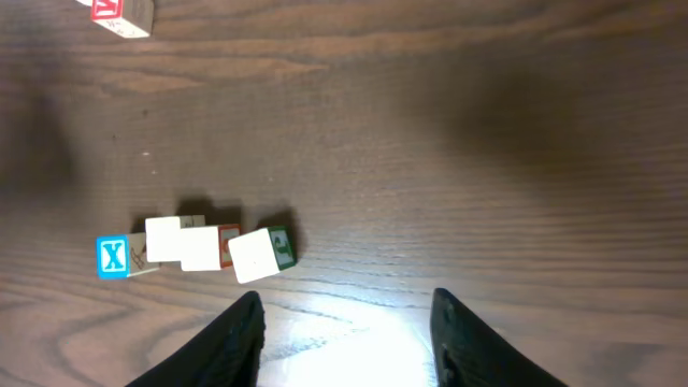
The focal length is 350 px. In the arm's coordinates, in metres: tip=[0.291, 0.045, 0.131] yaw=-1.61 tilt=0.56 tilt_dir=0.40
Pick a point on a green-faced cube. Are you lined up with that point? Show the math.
Green-faced cube: pixel (261, 252)
Where the gripper would land: (397, 259)
Error right in the image: about -0.083 m
Error up in the image: about 0.006 m
Image right, in the arm's axes = (cos(yaw), sin(yaw)) = (cos(-1.61), sin(-1.61)) = (-0.039, -0.999)
Image up, in the arm's axes = (-sin(yaw), cos(yaw)) = (0.999, -0.039)
Move = error right * image right + error up * image up = -0.083 * (-0.039, -0.999) + 0.006 * (0.999, -0.039) = (0.009, 0.083) m
Goal = tip + move = (0.291, 0.045) + (0.009, 0.083) = (0.300, 0.128) m
Distance to move = sqrt(0.009^2 + 0.083^2) = 0.083 m
Lined up (within 0.02 m)? 0.083 >= 0.02, so no
